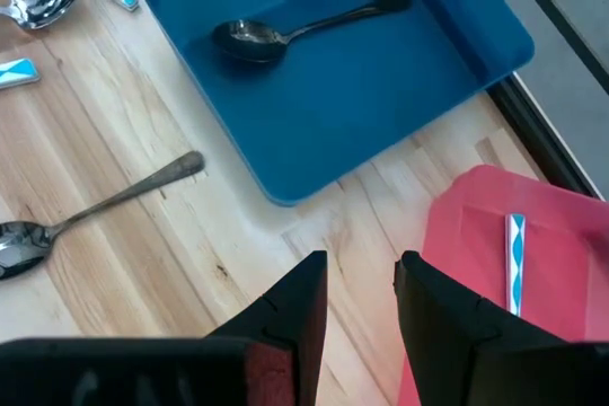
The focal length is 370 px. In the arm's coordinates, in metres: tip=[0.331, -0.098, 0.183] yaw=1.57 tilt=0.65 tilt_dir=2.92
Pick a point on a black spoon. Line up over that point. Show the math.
Black spoon: pixel (254, 43)
Where the gripper would land: (301, 290)
Offset right in the image ≈ -0.046 m
Offset up in the image ≈ 0.194 m
Image right, in the arm's axes = (cos(yaw), sin(yaw)) = (cos(1.57), sin(1.57)) = (0.001, 1.000)
Image up, in the arm's axes = (-sin(yaw), cos(yaw)) = (-1.000, 0.001)
Move = offset right × image right + offset up × image up = -0.046 × (0.001, 1.000) + 0.194 × (-1.000, 0.001) = (-0.194, -0.046) m
Goal = tip + move = (0.331, -0.098) + (-0.194, -0.046) = (0.137, -0.144) m
Distance to move = √((-0.194)² + (-0.046)²) = 0.199 m
Lined up to begin with (within 0.02 m)? 0.199 ≥ 0.02, so no
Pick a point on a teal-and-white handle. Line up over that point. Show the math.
Teal-and-white handle: pixel (514, 265)
Where the gripper would land: (301, 290)
Offset right in the image ≈ 0.188 m
Offset up in the image ≈ 0.023 m
Image right, in the arm's axes = (cos(yaw), sin(yaw)) = (cos(1.57), sin(1.57)) = (0.001, 1.000)
Image up, in the arm's axes = (-sin(yaw), cos(yaw)) = (-1.000, 0.001)
Move = offset right × image right + offset up × image up = 0.188 × (0.001, 1.000) + 0.023 × (-1.000, 0.001) = (-0.023, 0.188) m
Goal = tip + move = (0.331, -0.098) + (-0.023, 0.188) = (0.308, 0.090) m
Distance to move = √((-0.023)² + 0.188²) = 0.189 m
Lined up to begin with (within 0.02 m)? 0.189 ≥ 0.02, so no
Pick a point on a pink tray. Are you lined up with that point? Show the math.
Pink tray: pixel (548, 259)
Where the gripper would land: (301, 290)
Offset right in the image ≈ 0.226 m
Offset up in the image ≈ 0.029 m
Image right, in the arm's axes = (cos(yaw), sin(yaw)) = (cos(1.57), sin(1.57)) = (0.001, 1.000)
Image up, in the arm's axes = (-sin(yaw), cos(yaw)) = (-1.000, 0.001)
Move = offset right × image right + offset up × image up = 0.226 × (0.001, 1.000) + 0.029 × (-1.000, 0.001) = (-0.029, 0.226) m
Goal = tip + move = (0.331, -0.098) + (-0.029, 0.226) = (0.302, 0.128) m
Distance to move = √((-0.029)² + 0.226²) = 0.228 m
Lined up (within 0.02 m)? 0.228 ≥ 0.02, so no
